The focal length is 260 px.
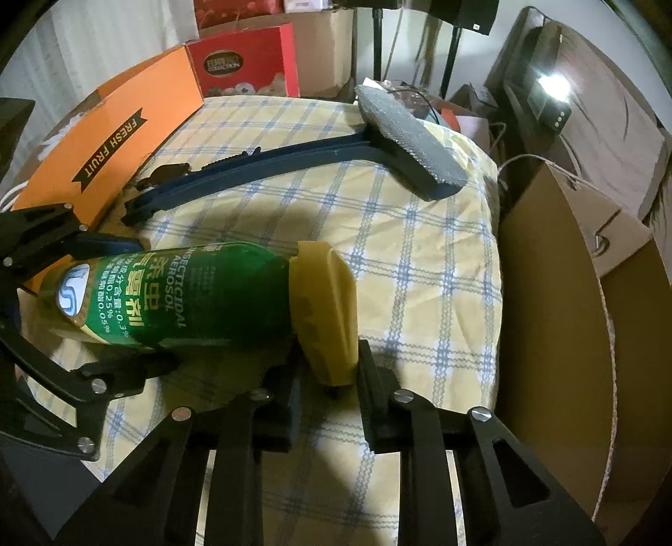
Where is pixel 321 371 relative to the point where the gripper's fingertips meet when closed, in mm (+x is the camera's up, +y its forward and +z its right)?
(-1, -30, -4)

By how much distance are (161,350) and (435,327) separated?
0.465 feet

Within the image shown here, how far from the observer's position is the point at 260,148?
18.7cm

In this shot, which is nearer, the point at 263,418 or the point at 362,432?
the point at 263,418

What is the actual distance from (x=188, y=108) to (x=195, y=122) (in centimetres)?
2.3

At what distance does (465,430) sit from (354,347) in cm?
5.3

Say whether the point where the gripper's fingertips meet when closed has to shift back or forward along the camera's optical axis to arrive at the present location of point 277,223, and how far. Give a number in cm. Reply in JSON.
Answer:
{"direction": "forward", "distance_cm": 3.3}

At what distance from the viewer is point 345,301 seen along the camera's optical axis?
0.096 meters

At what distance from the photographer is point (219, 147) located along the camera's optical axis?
20.6 centimetres

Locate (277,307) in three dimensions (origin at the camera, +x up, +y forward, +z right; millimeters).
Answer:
(-11, 95, -19)

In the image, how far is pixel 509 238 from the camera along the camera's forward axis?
174 millimetres

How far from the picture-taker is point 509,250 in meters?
0.172

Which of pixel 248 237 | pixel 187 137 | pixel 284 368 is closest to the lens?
pixel 284 368

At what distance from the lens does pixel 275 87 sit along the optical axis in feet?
1.585

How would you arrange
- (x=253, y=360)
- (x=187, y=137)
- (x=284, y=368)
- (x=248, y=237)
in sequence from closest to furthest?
(x=284, y=368) → (x=253, y=360) → (x=248, y=237) → (x=187, y=137)

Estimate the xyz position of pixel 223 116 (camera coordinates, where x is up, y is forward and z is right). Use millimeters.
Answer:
(185, 234, -121)

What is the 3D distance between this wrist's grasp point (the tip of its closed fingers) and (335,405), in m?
0.029

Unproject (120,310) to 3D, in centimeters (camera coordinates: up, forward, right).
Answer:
(-1.4, 8.6, -9.2)

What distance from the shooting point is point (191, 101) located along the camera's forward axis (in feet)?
0.740

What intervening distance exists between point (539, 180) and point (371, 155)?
13.4cm

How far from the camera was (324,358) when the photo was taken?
0.097 meters

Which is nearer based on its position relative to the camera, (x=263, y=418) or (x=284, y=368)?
(x=263, y=418)

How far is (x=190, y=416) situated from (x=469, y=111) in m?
0.762

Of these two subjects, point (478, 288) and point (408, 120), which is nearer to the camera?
point (478, 288)

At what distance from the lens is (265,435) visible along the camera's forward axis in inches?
2.52

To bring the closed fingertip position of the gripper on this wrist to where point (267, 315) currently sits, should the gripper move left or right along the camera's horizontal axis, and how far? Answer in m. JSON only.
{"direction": "left", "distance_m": 0.024}

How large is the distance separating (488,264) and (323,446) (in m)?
0.147
